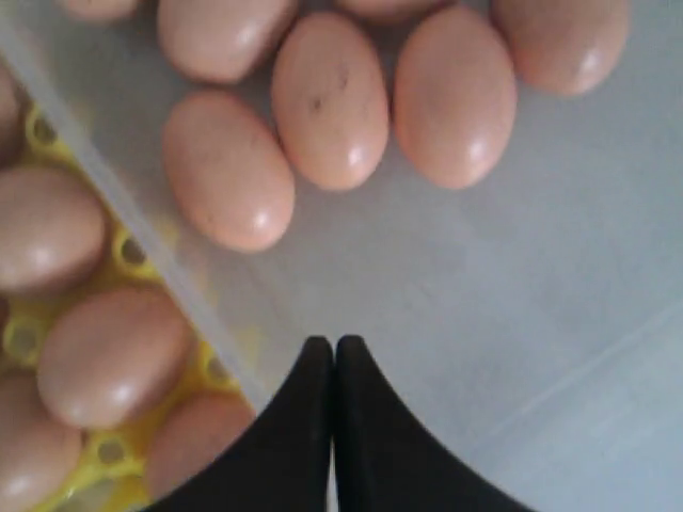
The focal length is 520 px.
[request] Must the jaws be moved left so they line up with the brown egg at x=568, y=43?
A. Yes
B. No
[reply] B
